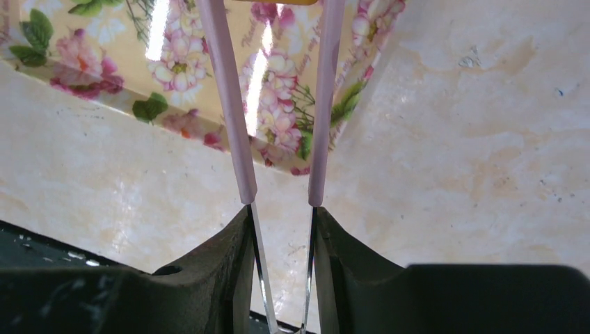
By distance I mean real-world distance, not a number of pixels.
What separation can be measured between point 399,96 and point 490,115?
57 millimetres

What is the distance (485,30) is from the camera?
0.16 m

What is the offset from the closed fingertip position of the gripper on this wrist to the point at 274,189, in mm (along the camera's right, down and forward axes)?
(-11, -5, 71)

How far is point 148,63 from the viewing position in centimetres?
18.2

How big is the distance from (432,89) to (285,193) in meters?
0.12

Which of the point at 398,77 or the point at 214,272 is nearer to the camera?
the point at 214,272

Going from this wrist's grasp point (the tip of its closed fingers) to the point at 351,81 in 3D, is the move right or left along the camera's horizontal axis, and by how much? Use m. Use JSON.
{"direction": "right", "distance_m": 0.036}

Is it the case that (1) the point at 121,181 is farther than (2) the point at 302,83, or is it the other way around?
(1) the point at 121,181

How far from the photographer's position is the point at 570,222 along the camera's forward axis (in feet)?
0.69

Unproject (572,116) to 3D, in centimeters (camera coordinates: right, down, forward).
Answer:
(16.7, -3.1, 17.9)

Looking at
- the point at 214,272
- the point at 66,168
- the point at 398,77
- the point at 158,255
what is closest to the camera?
the point at 214,272

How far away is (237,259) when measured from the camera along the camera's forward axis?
86mm

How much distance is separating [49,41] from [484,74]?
0.854 ft

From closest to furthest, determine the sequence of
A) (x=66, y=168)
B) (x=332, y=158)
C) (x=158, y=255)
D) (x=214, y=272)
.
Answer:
(x=214, y=272), (x=332, y=158), (x=66, y=168), (x=158, y=255)

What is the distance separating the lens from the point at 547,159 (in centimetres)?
19.2

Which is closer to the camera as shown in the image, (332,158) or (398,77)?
(398,77)

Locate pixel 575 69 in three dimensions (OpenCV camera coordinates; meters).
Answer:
(0.157, -0.056, 0.167)

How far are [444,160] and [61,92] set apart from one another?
10.24 inches

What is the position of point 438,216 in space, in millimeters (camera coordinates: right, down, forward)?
(105, 34, 219)

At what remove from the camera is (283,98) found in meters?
0.18

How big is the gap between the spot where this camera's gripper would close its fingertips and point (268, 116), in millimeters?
70

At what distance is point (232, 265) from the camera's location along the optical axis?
8.1 centimetres

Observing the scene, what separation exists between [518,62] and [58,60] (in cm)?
27.5

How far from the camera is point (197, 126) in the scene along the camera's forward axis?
0.629ft

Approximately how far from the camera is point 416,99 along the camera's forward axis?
18.2 centimetres

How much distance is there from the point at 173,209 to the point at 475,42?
23.3cm

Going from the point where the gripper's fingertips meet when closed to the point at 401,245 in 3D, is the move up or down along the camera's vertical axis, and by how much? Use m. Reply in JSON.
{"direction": "down", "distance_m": 0.039}
